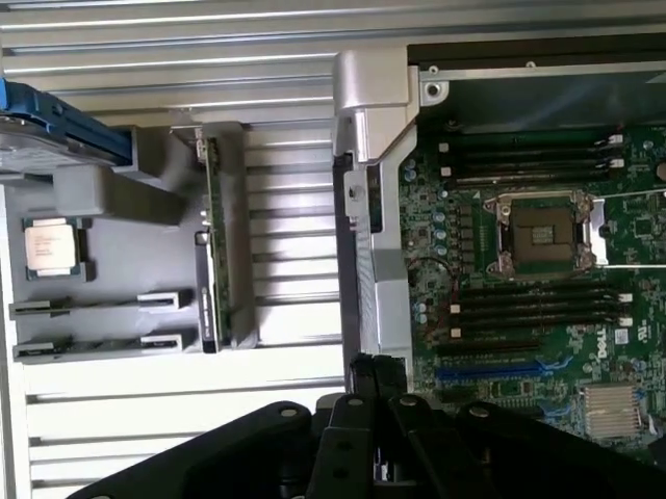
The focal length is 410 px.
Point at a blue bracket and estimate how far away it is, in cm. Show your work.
Pixel: (63, 122)
Opposite edges: (57, 138), (71, 107)
Span in pixels = √((71 − 57)² + (138 − 107)²) = 34 px
True span ≈ 2.2 cm
Depth = focal length × true span ÷ span in pixels = 410 × 2.2 ÷ 34 = 26.5 cm
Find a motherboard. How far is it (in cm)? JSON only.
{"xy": [533, 229], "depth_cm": 35.5}
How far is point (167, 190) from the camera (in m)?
0.361
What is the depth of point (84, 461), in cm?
37.1
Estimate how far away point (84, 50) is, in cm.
36.8
